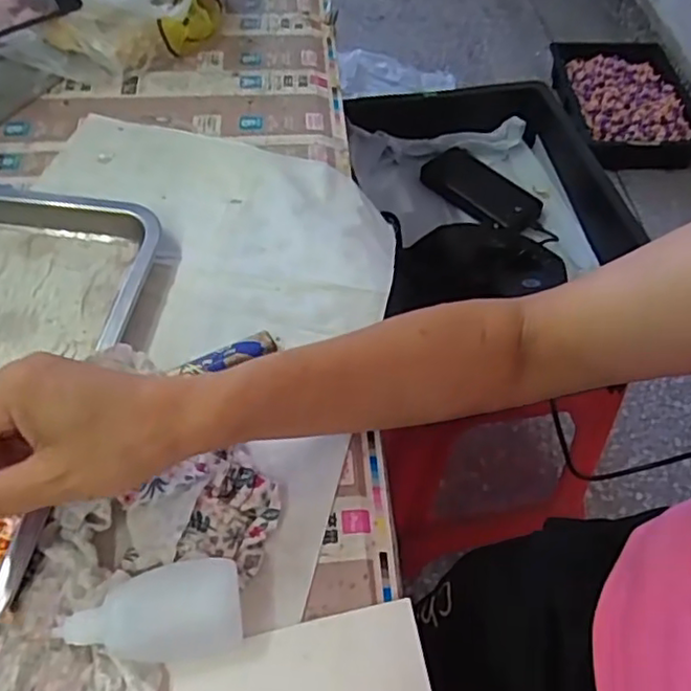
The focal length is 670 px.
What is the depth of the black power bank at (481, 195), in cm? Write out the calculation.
Opposite edges: (432, 159), (533, 225)
Real span: about 15.6 cm
Span in pixels = sqrt((533 - 432)^2 + (225 - 159)^2) = 121 px
Distance = focal length * real span / span in pixels = 670 * 15.6 / 121 = 86.4 cm
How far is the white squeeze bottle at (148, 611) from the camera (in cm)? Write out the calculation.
Opposite edges: (54, 630), (241, 607)
Real span: about 9.4 cm
Span in pixels = sqrt((241 - 54)^2 + (630 - 607)^2) = 188 px
Distance = focal length * real span / span in pixels = 670 * 9.4 / 188 = 33.5 cm
